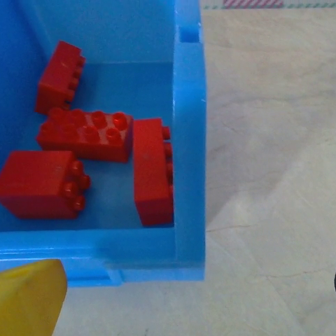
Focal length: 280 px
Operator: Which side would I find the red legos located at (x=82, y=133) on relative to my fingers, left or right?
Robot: left
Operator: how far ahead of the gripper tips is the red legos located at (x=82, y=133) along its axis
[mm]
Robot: about 117 mm
